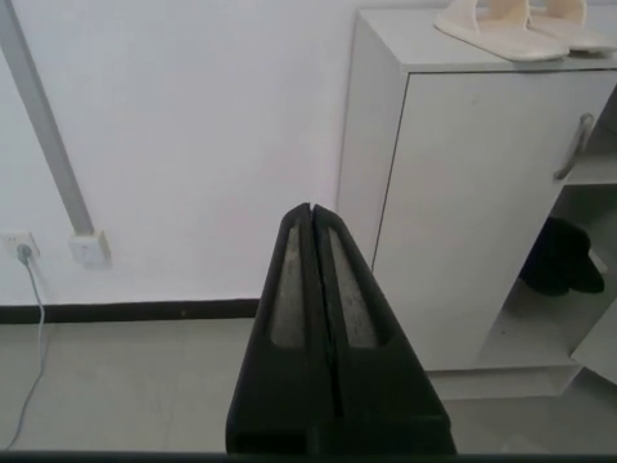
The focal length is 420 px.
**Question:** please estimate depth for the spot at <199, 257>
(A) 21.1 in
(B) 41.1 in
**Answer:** (B)

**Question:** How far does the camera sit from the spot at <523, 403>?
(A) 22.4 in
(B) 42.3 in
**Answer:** (B)

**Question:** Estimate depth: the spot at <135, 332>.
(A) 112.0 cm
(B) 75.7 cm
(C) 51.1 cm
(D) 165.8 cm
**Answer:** (A)

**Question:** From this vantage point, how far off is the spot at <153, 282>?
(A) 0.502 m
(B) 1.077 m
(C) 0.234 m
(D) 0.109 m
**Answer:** (B)

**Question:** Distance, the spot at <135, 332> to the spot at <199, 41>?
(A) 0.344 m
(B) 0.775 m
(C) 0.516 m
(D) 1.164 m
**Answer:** (B)

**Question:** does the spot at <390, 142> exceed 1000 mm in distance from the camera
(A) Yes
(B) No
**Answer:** (B)

